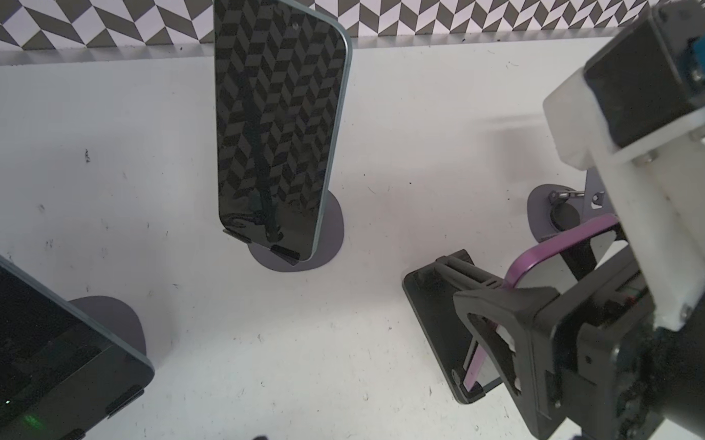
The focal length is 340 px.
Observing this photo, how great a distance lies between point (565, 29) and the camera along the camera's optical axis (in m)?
0.504

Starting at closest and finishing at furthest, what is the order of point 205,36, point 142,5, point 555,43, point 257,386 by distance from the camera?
point 257,386 → point 142,5 → point 205,36 → point 555,43

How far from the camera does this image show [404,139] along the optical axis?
375 mm

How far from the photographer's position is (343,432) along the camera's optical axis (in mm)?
252

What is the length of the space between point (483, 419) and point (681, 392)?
187mm

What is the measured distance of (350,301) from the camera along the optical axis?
0.296 meters

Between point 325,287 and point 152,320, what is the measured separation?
0.130 metres

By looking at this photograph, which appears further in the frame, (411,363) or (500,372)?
(411,363)

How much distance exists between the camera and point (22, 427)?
213mm

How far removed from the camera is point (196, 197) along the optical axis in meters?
0.333

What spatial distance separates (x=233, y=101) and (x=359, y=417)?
220 millimetres

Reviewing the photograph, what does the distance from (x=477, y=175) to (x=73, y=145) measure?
1.209ft

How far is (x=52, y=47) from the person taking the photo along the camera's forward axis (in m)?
0.408

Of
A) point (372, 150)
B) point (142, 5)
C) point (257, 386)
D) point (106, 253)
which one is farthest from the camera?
point (142, 5)

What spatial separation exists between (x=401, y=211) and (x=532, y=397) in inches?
8.69

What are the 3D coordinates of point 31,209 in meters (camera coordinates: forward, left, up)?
(0.322, 0.243, 0.004)

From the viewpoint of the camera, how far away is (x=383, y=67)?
416 mm

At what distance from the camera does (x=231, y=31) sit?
200mm

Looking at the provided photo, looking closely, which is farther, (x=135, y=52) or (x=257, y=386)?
(x=135, y=52)

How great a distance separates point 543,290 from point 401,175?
234mm

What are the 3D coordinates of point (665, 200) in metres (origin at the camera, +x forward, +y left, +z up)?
(0.104, -0.109, 0.007)

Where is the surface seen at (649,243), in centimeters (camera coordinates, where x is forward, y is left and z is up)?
(10.1, -10.1, -0.7)
